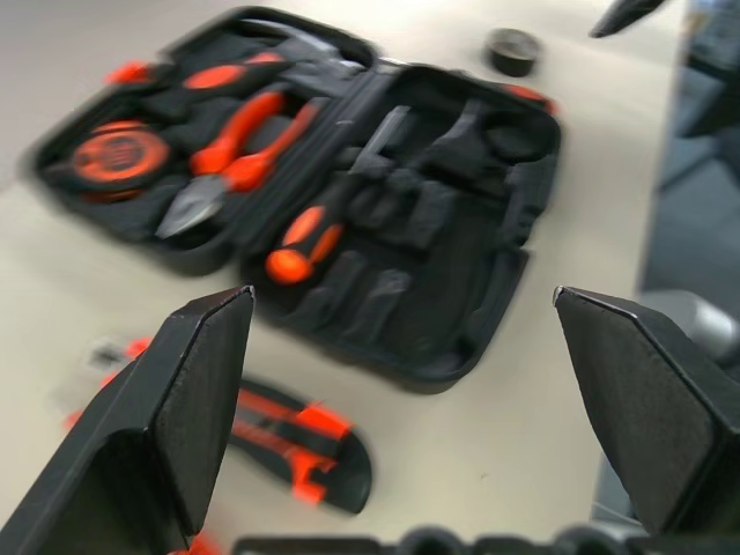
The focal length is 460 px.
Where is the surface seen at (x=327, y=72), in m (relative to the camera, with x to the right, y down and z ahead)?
(-0.031, -0.158, 0.350)

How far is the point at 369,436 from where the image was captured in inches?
8.90

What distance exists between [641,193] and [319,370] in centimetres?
27.7

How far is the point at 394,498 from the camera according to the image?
0.21 m

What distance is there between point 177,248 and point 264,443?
118 mm

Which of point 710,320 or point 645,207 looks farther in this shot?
point 710,320

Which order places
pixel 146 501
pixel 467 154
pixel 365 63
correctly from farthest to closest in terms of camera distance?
pixel 365 63
pixel 467 154
pixel 146 501

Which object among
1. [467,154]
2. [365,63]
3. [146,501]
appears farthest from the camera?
[365,63]

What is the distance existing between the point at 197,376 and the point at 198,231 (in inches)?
8.20

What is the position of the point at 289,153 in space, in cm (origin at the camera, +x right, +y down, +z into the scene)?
(-5.0, -7.9, 29.0)

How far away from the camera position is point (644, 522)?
73 millimetres

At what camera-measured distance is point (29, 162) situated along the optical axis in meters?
0.27

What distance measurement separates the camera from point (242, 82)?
0.33 m

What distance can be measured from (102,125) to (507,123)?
28.5 centimetres

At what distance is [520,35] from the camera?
1.428 feet

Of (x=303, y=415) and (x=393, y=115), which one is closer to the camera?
(x=303, y=415)

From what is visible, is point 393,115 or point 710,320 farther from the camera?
point 710,320

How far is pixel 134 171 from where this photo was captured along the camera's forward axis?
0.27 m

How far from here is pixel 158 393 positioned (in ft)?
0.20

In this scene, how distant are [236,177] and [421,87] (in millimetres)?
172

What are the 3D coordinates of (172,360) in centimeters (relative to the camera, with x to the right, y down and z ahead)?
(-2.9, 1.2, 6.6)

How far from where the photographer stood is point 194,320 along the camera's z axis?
0.243ft

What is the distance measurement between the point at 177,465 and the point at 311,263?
19.4cm
